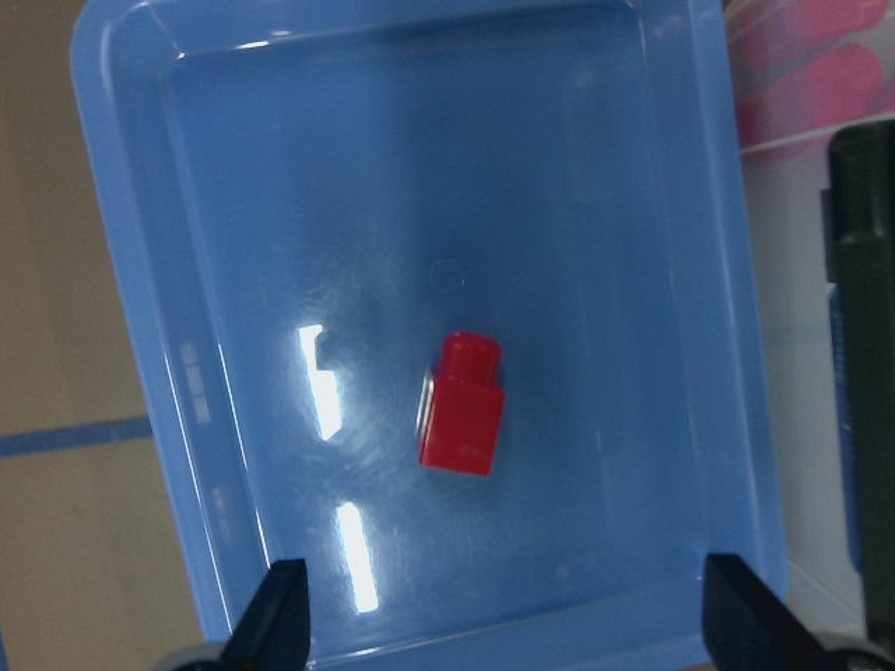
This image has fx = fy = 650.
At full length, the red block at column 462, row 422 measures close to 60 mm.
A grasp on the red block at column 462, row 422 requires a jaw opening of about 31 mm.
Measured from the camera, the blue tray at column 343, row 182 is 286 mm away.
